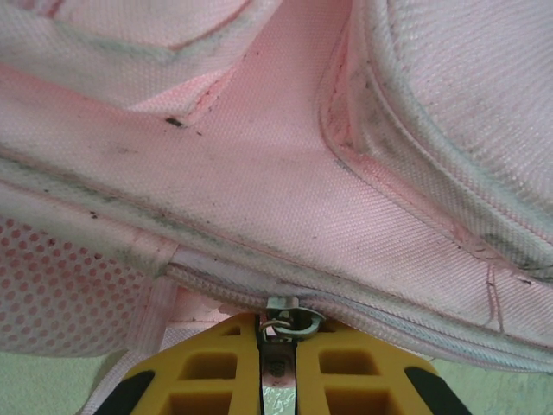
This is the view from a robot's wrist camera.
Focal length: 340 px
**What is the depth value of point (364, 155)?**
8.6 cm

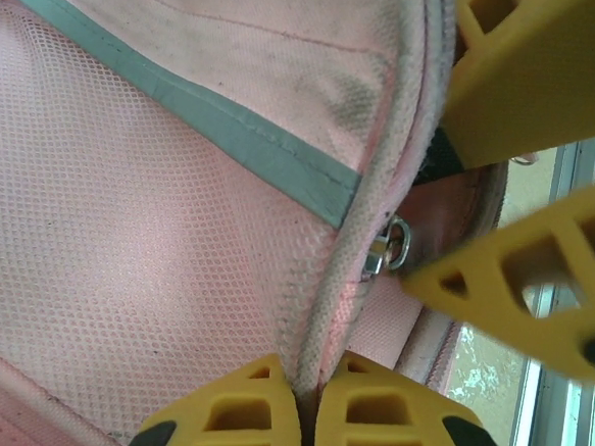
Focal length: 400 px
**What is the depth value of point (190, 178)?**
14.1 cm

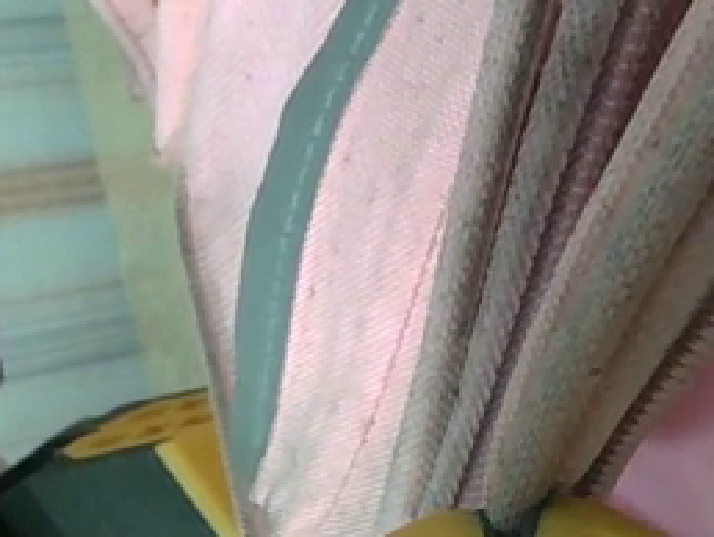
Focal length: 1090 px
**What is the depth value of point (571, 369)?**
8.6 cm

